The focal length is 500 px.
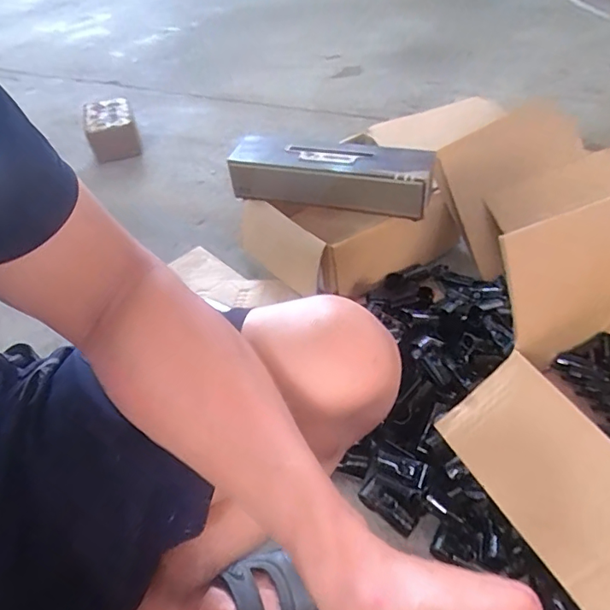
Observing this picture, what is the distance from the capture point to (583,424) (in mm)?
540

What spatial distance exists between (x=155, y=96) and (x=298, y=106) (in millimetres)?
650

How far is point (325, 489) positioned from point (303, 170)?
0.770 m

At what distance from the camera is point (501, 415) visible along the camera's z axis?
58.1 cm

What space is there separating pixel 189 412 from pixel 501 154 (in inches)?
34.17

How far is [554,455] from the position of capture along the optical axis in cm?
54.4

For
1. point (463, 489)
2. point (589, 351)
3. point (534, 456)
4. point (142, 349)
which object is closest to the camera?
point (142, 349)

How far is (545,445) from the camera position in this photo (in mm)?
551

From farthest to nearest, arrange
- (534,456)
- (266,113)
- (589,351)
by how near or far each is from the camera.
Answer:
(266,113) → (589,351) → (534,456)

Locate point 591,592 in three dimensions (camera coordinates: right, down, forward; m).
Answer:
(0.285, 0.286, 0.496)

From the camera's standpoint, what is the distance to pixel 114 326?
0.337 m

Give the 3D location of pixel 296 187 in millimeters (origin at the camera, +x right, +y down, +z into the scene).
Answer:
(-18, -233, 988)

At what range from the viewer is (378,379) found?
36.2 centimetres

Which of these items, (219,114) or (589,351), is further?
(219,114)

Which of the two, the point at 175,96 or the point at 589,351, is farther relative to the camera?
the point at 175,96

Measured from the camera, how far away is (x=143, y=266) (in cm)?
35.7

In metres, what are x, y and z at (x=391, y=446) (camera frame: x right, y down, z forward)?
(0.122, 0.198, 0.700)

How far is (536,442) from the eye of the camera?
0.556m

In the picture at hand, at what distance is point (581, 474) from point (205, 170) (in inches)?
48.68

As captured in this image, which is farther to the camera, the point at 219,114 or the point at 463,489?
the point at 219,114

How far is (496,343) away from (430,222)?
33.1 centimetres

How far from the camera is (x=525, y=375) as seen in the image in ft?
1.924

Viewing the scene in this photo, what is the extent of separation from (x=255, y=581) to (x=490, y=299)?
22.45 inches
